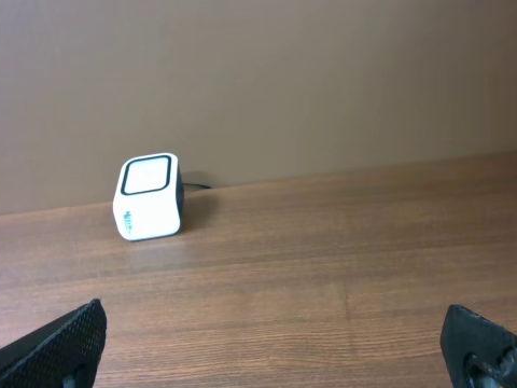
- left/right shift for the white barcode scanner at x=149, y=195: Left by 17.6 centimetres.
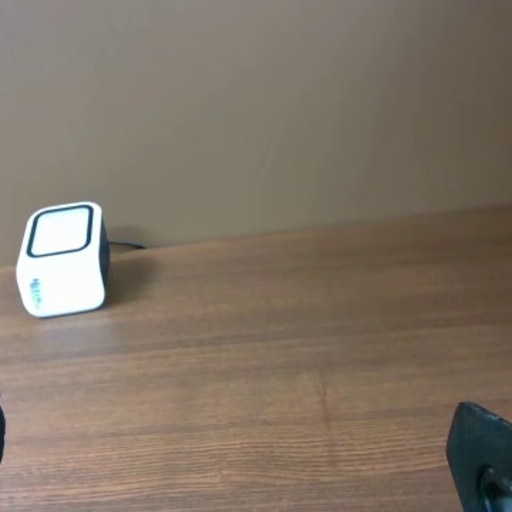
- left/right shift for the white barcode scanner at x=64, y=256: Left by 17.4 centimetres.
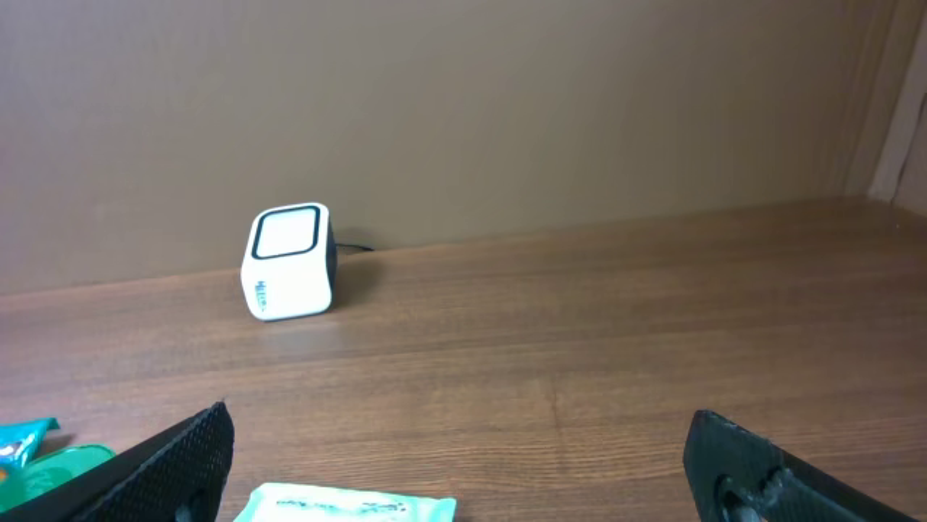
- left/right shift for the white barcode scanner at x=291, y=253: Left by 17.9 centimetres.
